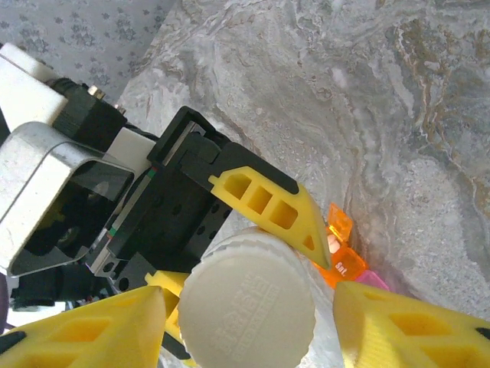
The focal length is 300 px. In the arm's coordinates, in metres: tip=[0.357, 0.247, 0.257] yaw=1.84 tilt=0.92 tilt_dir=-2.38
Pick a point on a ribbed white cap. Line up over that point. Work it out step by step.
Ribbed white cap: at (249, 303)
Spot straight below the gripper: (249, 297)
Offset right in the image ≈ 0.005 m
Offset up in the image ≈ -0.001 m
Image right, in the arm's axes = (cos(yaw), sin(yaw)) = (cos(1.84), sin(1.84)) = (-0.266, 0.964)
Image up, in the arm's axes = (-sin(yaw), cos(yaw)) = (-0.964, -0.266)
Move = offset right * image right + offset up * image up = 0.005 * (-0.266, 0.964) + (-0.001) * (-0.964, -0.266) = (0.000, 0.005) m
New position = tip + move = (0.357, 0.247) + (0.000, 0.005) = (0.357, 0.252) m
Distance to move = sqrt(0.000^2 + 0.005^2) = 0.005 m
Already lined up (within 0.02 m)? 0.005 < 0.02, so yes
